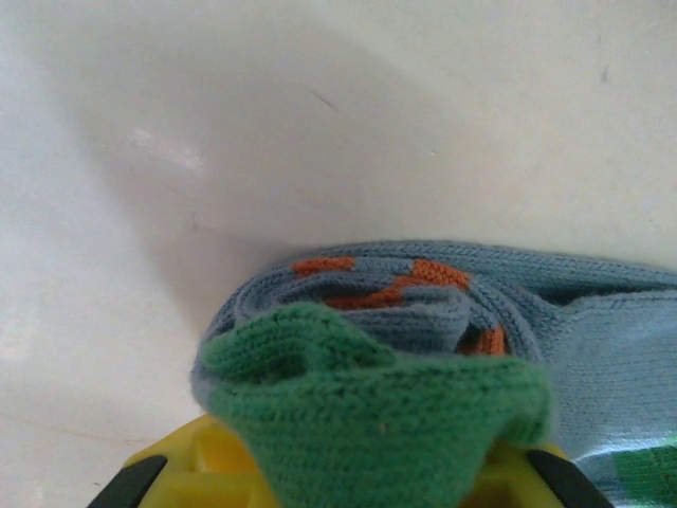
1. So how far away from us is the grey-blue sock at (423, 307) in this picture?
Measured from the camera, the grey-blue sock at (423, 307) is 3.0 inches away.
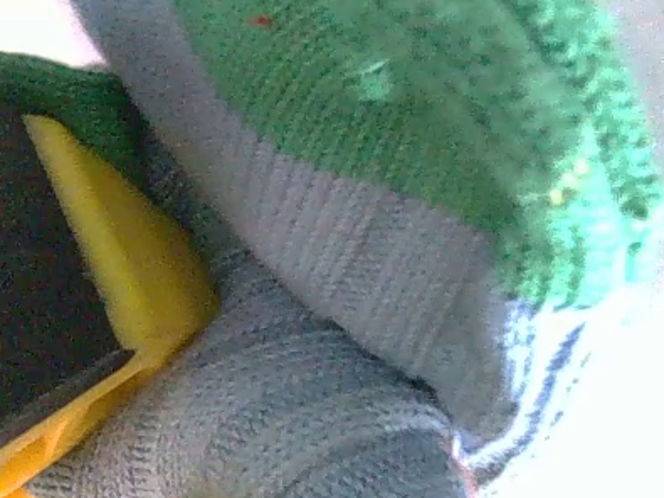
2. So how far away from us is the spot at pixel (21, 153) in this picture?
Measured from the camera, the spot at pixel (21, 153) is 3.1 inches away.
